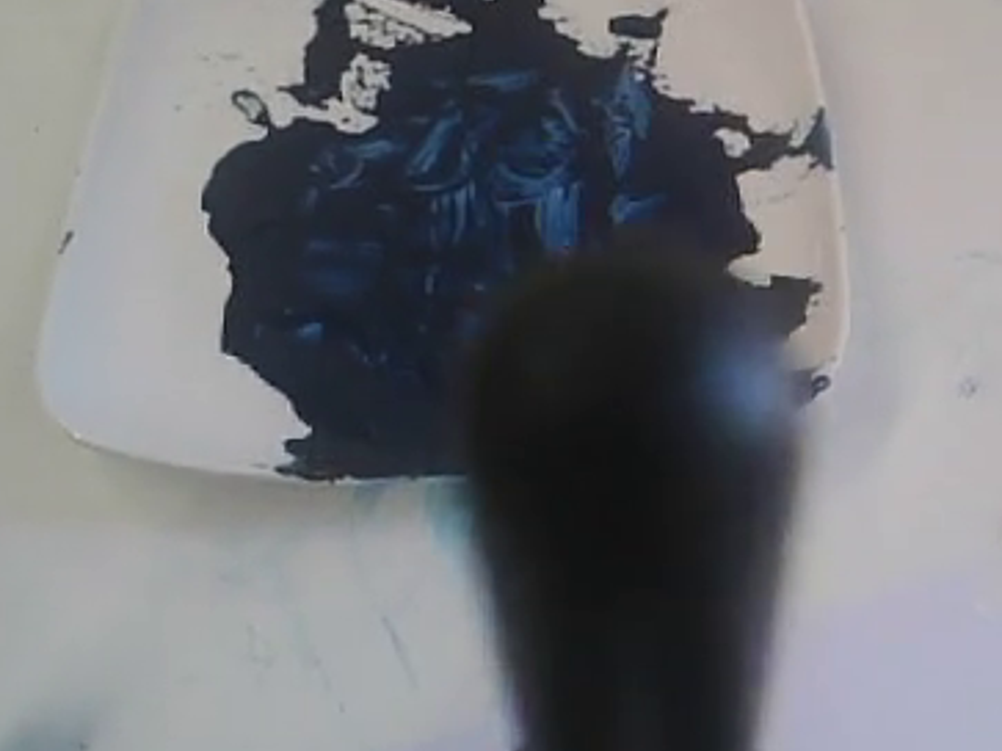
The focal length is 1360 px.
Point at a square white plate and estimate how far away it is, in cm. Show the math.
Location: (443, 111)
Edge pixels: (70, 220), (834, 182)
Size in the image = sqrt((834 - 70)**2 + (220 - 182)**2) = 765 px
Real size ~ 24.7 cm
Distance = focal length * real size / size in the image = 1360 * 24.7 / 765 = 43.9 cm
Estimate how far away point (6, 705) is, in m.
0.36
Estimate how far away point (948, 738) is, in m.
0.34
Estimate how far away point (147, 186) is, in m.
0.46
